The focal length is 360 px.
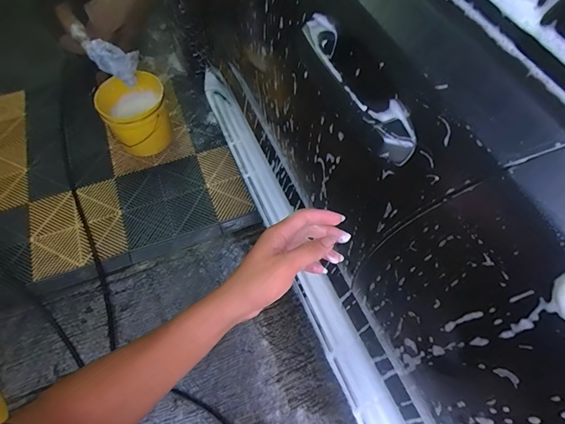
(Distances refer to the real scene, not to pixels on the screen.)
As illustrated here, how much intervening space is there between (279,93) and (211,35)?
72.0 cm

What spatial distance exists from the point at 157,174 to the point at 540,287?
5.391 feet

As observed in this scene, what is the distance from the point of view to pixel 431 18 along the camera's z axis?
411 mm

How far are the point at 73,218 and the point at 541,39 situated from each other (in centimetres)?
179.9

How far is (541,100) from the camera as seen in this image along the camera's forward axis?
0.35m

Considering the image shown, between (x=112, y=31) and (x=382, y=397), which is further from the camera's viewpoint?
(x=112, y=31)

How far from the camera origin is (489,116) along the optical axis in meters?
0.37

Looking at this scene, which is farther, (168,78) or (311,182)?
(168,78)

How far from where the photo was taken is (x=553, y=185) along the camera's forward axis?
0.34m

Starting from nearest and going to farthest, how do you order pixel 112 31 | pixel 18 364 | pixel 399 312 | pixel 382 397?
pixel 399 312, pixel 382 397, pixel 18 364, pixel 112 31

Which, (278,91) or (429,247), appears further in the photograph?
(278,91)

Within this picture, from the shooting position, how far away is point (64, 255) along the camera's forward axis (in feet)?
4.98

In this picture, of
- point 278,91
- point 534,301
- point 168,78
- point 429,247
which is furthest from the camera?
point 168,78

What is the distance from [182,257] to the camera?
1533 mm

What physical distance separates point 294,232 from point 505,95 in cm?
24.7

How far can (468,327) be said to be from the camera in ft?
1.45

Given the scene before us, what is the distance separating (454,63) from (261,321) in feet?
4.08

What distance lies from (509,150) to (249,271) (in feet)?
0.91

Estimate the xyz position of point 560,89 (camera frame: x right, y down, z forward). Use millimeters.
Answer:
(244, -108, 336)

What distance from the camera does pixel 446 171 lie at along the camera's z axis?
1.330ft

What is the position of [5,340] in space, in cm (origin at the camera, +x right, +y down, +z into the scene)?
(-111.4, 51.9, 137.7)

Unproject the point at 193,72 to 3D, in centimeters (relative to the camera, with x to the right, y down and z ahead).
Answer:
(-45.5, -70.9, 180.3)

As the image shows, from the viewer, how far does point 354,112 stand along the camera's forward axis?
0.46 metres
